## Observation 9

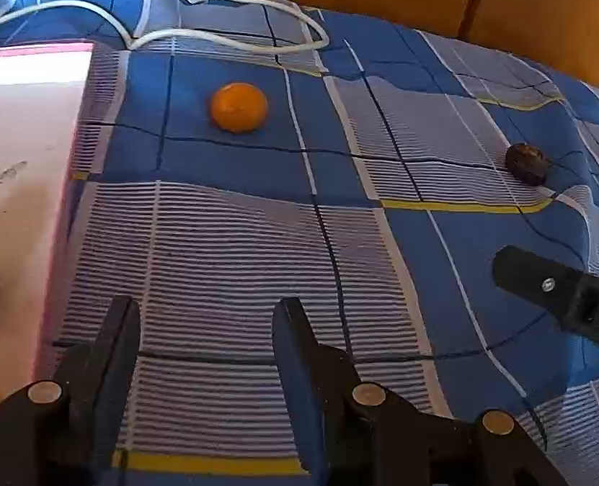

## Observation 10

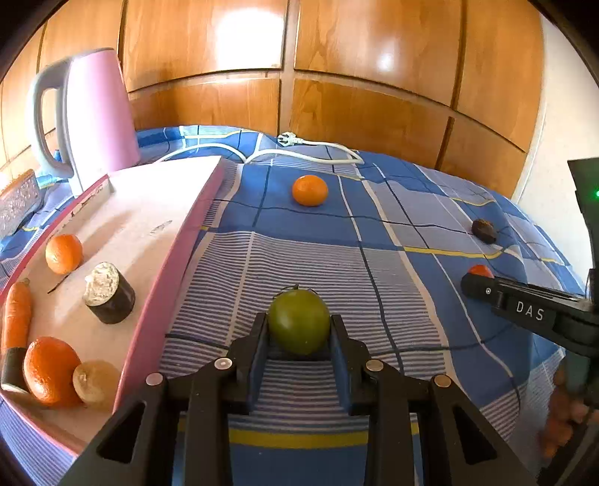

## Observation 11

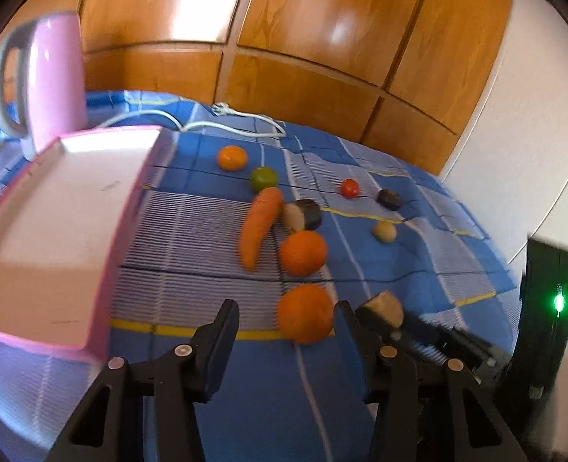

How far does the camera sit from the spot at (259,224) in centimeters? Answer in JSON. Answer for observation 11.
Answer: {"estimate_cm": 20.2}
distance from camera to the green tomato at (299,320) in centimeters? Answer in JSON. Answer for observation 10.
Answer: {"estimate_cm": 10.3}
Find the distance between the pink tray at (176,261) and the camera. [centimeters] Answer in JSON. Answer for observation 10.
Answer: {"estimate_cm": 12.8}
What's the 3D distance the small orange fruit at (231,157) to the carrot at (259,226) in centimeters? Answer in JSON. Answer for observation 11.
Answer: {"estimate_cm": 12.7}
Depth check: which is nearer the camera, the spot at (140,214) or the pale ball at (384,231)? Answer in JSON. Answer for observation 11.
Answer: {"estimate": "spot at (140,214)"}
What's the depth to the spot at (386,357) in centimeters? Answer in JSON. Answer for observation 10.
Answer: {"estimate_cm": 11.5}
